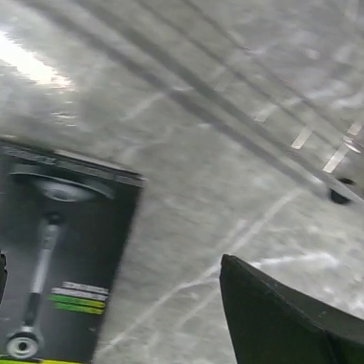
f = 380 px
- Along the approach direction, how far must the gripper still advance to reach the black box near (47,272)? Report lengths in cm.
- That'd be 3.7 cm.
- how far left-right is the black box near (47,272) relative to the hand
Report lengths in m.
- I'd say 0.043 m left.
